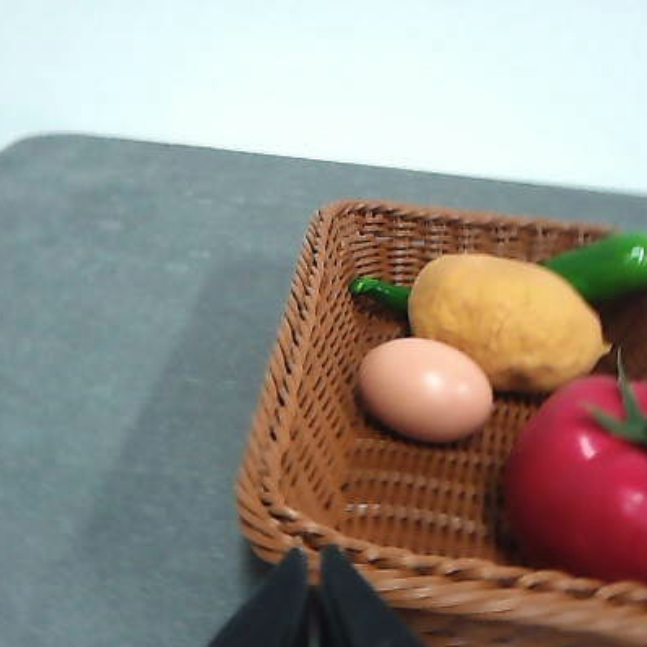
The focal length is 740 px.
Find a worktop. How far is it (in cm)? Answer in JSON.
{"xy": [26, 488], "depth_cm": 29.3}
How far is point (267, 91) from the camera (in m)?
0.668
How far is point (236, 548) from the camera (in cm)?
27.8
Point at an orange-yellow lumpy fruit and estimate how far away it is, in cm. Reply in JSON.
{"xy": [509, 321], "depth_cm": 33.2}
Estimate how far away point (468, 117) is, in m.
0.678
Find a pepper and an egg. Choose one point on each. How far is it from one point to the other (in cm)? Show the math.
Pepper: at (610, 265), depth ≈ 37.8 cm
Egg: at (425, 390), depth ≈ 30.5 cm
Gap in the image plane ≈ 12.3 cm
Depth gap = 37.8 - 30.5 = 7.3 cm
Distance = √(gap in the image plane² + depth gap²) = √(12.3² + 7.3²) = 14.3 cm
